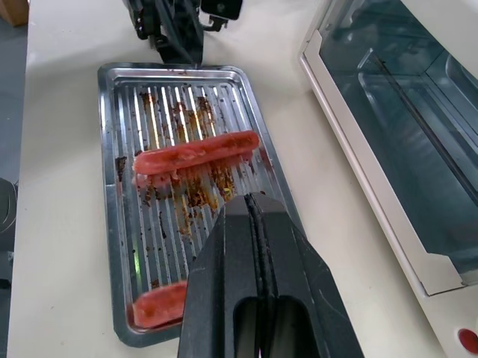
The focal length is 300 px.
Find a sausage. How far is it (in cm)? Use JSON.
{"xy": [168, 159], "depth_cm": 23.0}
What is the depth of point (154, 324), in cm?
17.5
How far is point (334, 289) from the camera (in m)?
0.062
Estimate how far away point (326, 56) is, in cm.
31.5
